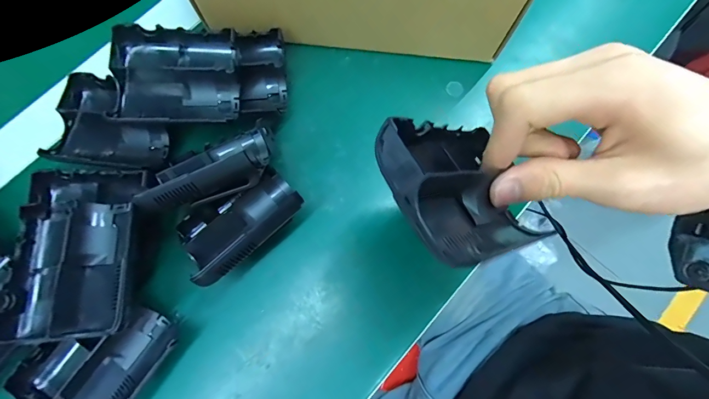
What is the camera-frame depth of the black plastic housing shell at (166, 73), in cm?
23.8
